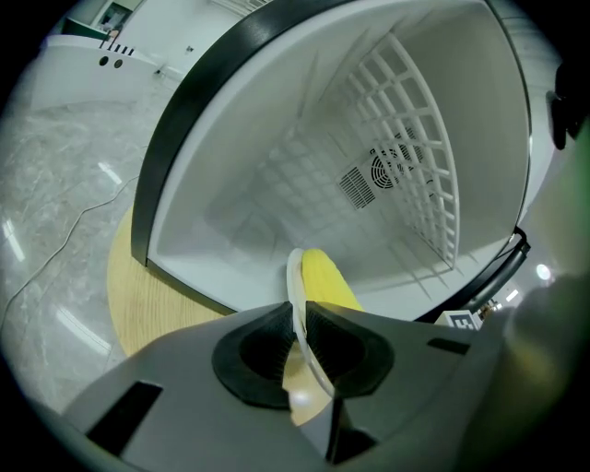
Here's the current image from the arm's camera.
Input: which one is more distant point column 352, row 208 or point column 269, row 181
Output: point column 352, row 208
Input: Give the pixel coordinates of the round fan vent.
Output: column 387, row 171
